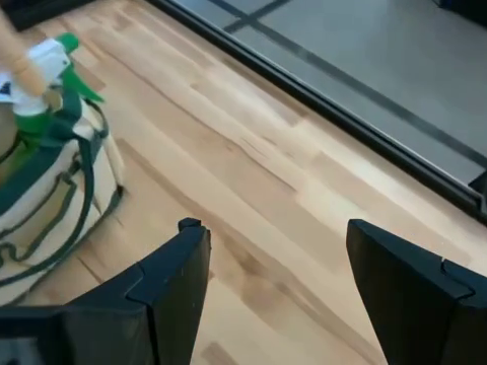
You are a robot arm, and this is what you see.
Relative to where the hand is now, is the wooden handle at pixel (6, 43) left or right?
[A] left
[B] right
A
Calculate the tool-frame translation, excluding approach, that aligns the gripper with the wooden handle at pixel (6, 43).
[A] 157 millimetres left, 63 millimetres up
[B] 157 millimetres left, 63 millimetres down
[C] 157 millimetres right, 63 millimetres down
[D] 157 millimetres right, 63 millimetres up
A
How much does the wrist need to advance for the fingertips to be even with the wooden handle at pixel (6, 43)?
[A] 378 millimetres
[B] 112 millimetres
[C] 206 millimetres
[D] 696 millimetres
B
